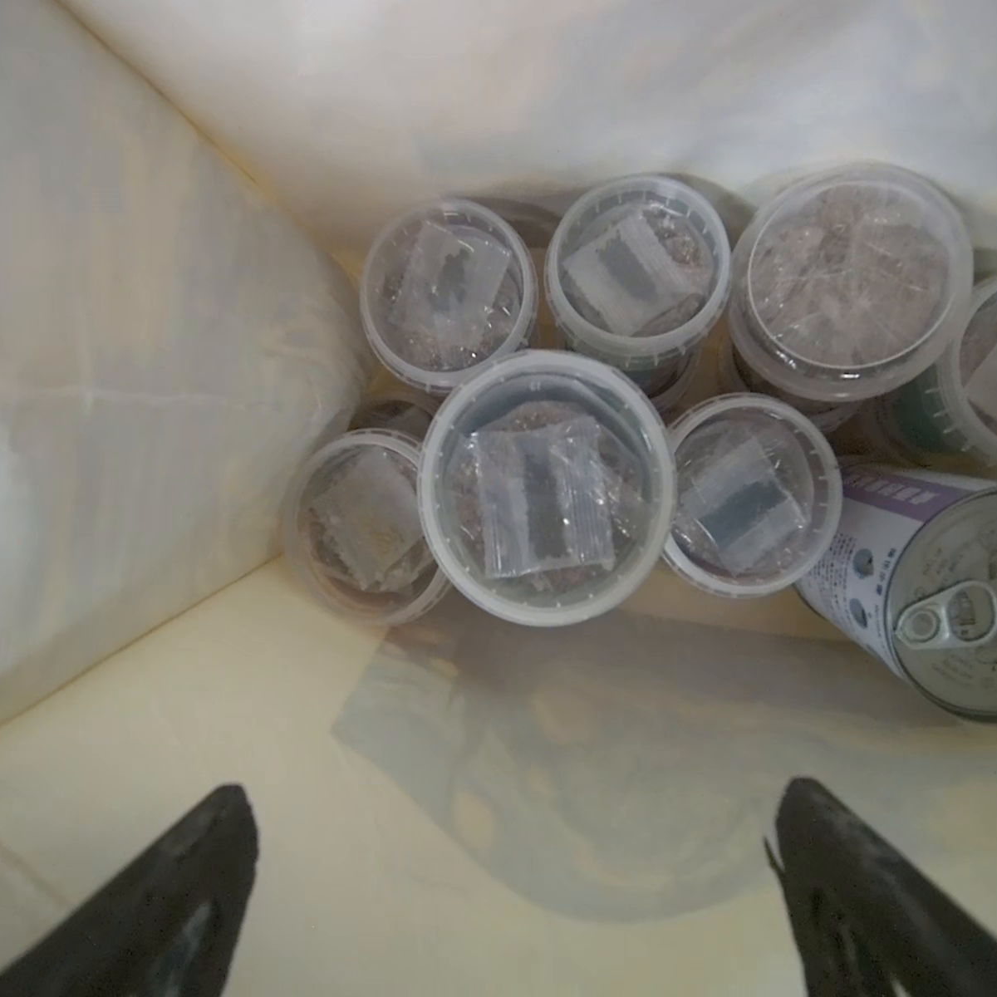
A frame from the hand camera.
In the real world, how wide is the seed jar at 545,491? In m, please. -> 0.068 m.
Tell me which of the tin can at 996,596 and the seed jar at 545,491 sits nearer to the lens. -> The seed jar.
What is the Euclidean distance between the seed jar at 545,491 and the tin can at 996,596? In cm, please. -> 15.3 cm.
